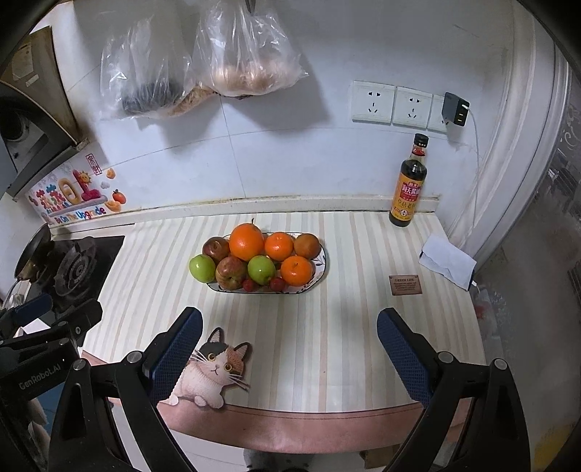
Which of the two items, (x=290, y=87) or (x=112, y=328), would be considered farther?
(x=112, y=328)

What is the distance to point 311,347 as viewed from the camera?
383 mm

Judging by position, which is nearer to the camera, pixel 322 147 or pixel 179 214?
pixel 322 147

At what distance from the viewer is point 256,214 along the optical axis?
2.012 feet

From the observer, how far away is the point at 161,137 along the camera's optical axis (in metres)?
0.433

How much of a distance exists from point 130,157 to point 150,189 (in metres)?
0.123

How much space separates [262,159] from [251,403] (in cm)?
50.9

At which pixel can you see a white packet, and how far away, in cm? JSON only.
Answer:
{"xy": [448, 261], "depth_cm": 43.4}

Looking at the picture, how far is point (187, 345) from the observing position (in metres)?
0.091

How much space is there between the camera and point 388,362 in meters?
0.344

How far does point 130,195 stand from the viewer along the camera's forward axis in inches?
22.77

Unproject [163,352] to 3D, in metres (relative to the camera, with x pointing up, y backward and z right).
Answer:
(-0.043, -0.073, -0.050)

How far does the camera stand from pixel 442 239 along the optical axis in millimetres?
463

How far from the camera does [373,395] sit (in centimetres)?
31.0

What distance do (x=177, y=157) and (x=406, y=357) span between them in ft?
1.934

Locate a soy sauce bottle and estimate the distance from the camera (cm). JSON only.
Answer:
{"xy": [408, 181], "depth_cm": 43.8}

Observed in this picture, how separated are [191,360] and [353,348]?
31.4 cm

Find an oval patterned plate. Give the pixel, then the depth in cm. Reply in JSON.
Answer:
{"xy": [323, 266], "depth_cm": 45.9}

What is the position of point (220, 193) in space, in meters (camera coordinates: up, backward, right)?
(0.145, -0.582, -0.186)

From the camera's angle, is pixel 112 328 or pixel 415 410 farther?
pixel 112 328
